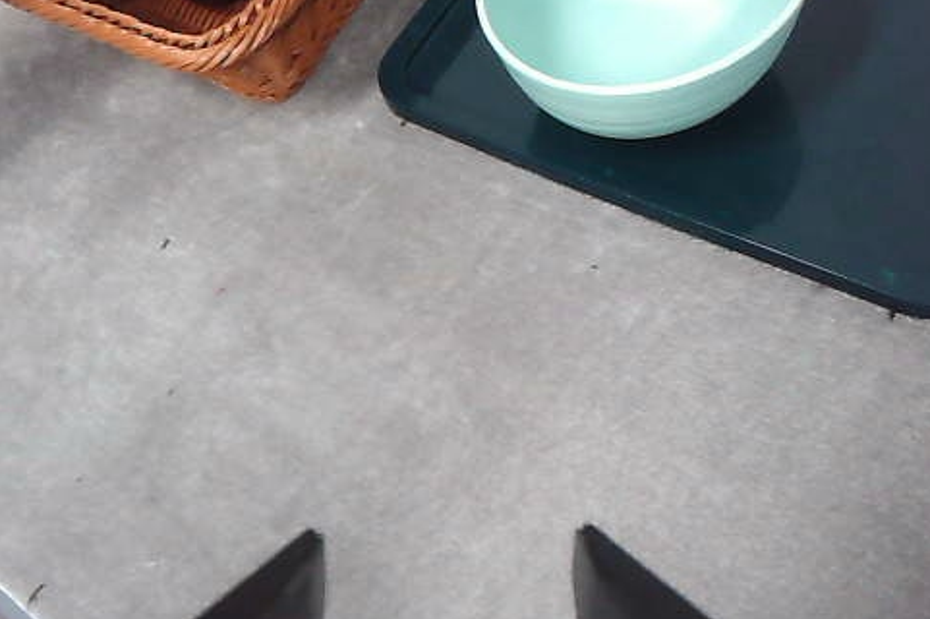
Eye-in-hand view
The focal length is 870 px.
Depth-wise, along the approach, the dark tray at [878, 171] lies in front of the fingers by 0.213 m.
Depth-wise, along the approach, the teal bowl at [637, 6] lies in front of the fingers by 0.295 m.
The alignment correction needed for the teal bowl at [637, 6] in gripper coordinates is 0.082 m to the right and 0.073 m up.
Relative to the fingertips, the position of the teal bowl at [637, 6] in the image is higher.
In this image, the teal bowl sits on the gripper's right.
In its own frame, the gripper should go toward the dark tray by 0.156 m to the right and 0.017 m up.
